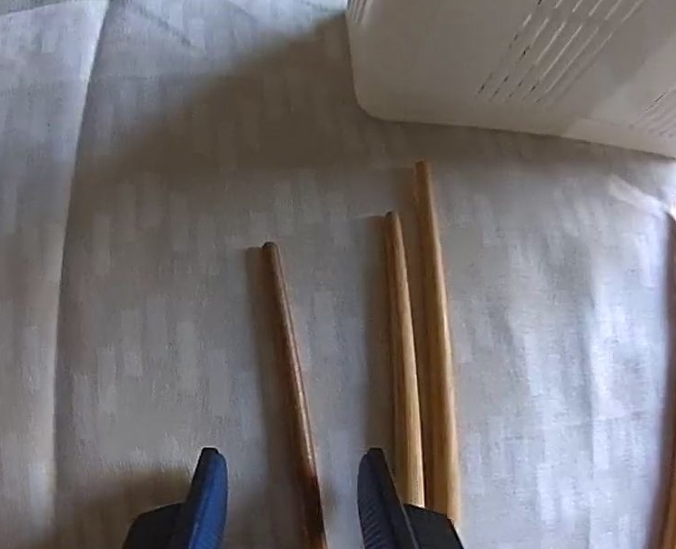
- Give an estimate of the distance between pixel <398, 461> and pixel <314, 437>.
A) 0.010 metres
B) 0.002 metres
C) 0.022 metres
D) 0.005 metres
- C) 0.022 metres
- Tell me how far it is between pixel <224, 196> and pixel <99, 159>.
A) 0.324 metres
B) 0.038 metres
C) 0.158 metres
D) 0.077 metres
- B) 0.038 metres
- Would you say pixel <224, 196> sits under 0.09 metres away from the camera?
A) Yes
B) No
- B) No
- Work out how far pixel <398, 461> is from the camera's viewpoint.
A) 0.231 metres
B) 0.075 metres
C) 0.131 metres
D) 0.406 metres
- C) 0.131 metres
- From this vantage point, how far off is pixel <402, 15>?
A) 0.215 metres
B) 0.773 metres
C) 0.114 metres
D) 0.408 metres
- C) 0.114 metres
- Say the depth of pixel <4, 73>.
A) 0.235 metres
B) 0.146 metres
- B) 0.146 metres
- So how far away from us is pixel <519, 446> in this picture?
A) 0.139 metres
B) 0.284 metres
- A) 0.139 metres
- Length of the straight line joining pixel <402, 15> and pixel <519, 446>?
A) 0.168 metres
B) 0.110 metres
C) 0.073 metres
D) 0.048 metres
- B) 0.110 metres
